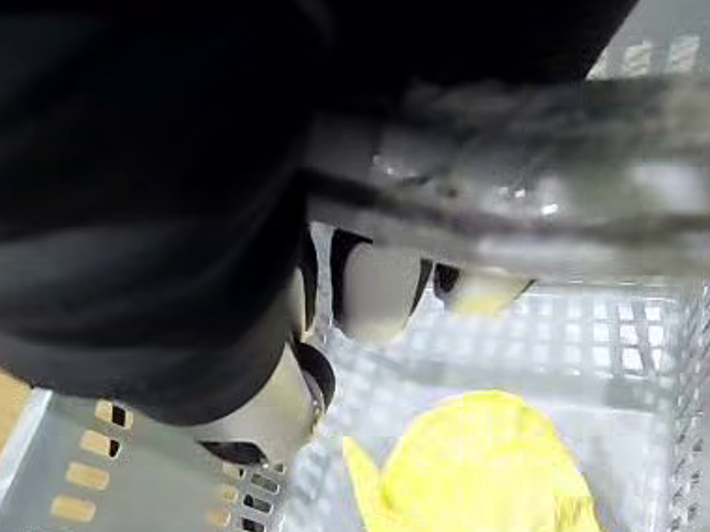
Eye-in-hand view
farther one between point (98, 428) and point (684, 491) ... point (684, 491)
farther from viewpoint point (606, 325) vs point (615, 525) ... point (606, 325)
point (489, 96) depth from viewpoint ... 6.5 cm
depth of point (416, 338) ... 35.6 cm
